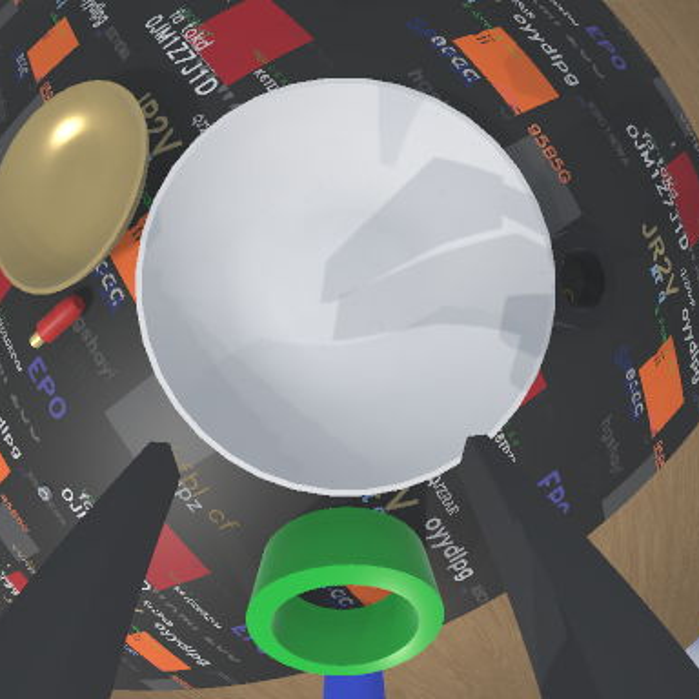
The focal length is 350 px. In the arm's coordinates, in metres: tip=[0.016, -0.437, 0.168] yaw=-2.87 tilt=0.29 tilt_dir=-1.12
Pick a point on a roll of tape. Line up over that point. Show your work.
Roll of tape: at (344, 559)
Where the gripper would land: (325, 395)
Offset right in the picture ≈ 0.008 m
Offset up in the picture ≈ -0.067 m
Picture right, in the arm's axes = (cos(yaw), sin(yaw)) = (cos(-2.87), sin(-2.87)) = (-0.963, -0.268)
Picture up, in the arm's axes = (-sin(yaw), cos(yaw)) = (0.268, -0.963)
Move = offset right × picture right + offset up × picture up = 0.008 × (-0.963, -0.268) + (-0.067) × (0.268, -0.963) = (-0.026, 0.062) m
Target = tip + move = (0.016, -0.437) + (-0.026, 0.062) = (-0.010, -0.375) m
Length of the move = √((-0.026)² + 0.062²) = 0.067 m
Lined up before moving (within 0.02 m)? 0.067 ≥ 0.02, so no
